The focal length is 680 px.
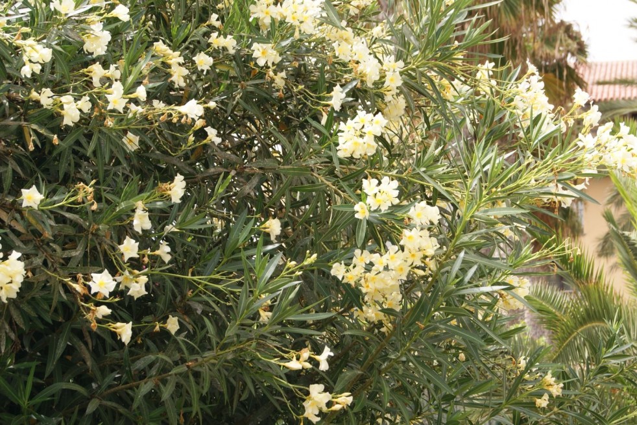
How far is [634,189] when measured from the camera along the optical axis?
211 inches

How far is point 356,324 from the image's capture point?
5.81 feet

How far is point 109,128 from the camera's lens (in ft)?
4.69

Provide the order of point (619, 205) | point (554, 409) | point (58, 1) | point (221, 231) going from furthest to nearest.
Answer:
point (619, 205) > point (554, 409) > point (221, 231) > point (58, 1)

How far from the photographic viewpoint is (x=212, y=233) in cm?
165

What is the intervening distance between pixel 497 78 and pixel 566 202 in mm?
557

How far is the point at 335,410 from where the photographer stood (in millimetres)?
1477

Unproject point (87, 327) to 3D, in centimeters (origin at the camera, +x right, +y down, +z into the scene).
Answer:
(-49, 24, 145)

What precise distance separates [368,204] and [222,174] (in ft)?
1.14

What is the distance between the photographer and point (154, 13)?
1.78m

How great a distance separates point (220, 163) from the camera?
1733 mm

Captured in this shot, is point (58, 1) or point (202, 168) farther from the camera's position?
point (202, 168)

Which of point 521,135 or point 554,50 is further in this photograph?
point 554,50

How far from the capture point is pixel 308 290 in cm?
165

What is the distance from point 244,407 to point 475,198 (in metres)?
0.82

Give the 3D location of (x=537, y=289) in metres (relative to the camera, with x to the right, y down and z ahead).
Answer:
(1.96, 0.69, 6.12)

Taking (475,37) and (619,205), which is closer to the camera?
(475,37)

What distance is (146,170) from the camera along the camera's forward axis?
65.4 inches

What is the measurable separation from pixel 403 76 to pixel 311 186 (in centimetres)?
44

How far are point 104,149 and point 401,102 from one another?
85 cm

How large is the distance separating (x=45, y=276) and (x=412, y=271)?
2.58 feet

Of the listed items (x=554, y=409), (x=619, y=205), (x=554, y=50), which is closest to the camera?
(x=554, y=409)

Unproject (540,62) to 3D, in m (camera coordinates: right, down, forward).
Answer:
(3.26, -2.21, 10.08)
